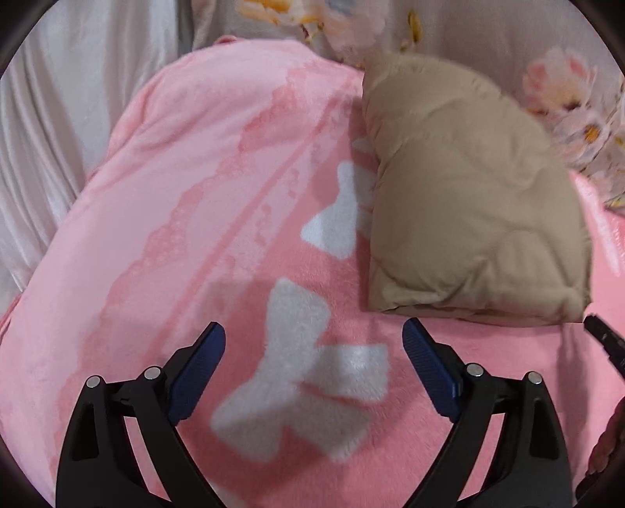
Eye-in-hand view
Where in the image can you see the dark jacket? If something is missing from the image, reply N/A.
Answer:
N/A
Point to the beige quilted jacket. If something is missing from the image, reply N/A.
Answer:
x=468, y=203
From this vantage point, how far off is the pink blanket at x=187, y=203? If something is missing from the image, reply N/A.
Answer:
8.6 inches
